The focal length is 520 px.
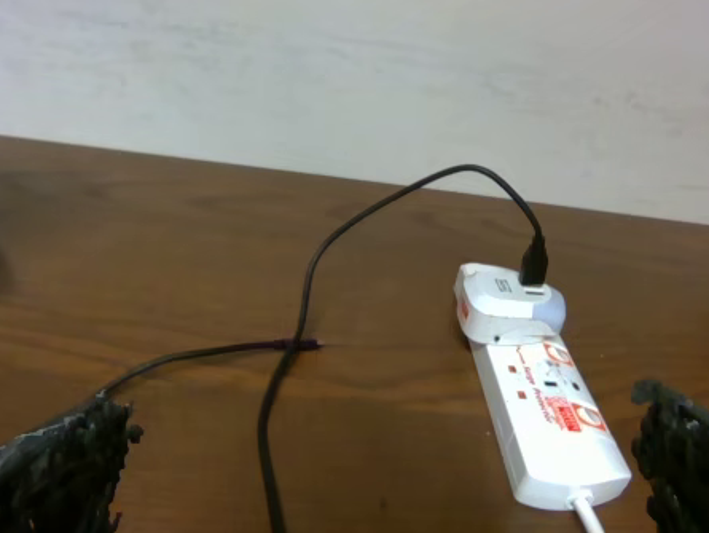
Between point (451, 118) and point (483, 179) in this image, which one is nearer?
point (451, 118)

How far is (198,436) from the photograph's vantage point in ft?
0.938

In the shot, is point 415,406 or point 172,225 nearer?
point 415,406

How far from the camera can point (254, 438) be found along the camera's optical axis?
0.288 m

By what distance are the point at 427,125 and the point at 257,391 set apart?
364 millimetres

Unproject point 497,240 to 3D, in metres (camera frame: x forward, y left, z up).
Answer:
(0.513, -0.144, 0.026)

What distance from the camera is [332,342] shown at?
36.1 centimetres

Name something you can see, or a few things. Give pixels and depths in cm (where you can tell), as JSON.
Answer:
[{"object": "pale wall", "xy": [346, 67], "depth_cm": 53.5}, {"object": "crossing", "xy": [295, 345], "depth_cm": 35.0}, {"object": "charger cable", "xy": [330, 240]}, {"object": "white socket", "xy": [544, 402], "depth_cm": 29.6}]

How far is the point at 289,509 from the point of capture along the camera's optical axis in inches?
10.04

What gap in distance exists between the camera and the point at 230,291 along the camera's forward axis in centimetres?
39.8

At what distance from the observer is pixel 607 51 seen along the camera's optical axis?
513 millimetres

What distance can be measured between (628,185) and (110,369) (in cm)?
56.1

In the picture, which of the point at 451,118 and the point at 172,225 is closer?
the point at 172,225

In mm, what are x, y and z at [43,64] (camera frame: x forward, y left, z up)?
(545, 326, 212)

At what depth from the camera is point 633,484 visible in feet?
0.940

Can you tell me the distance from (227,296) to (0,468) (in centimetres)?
32.7

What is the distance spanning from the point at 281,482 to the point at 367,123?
402mm

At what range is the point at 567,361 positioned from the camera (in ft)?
1.088
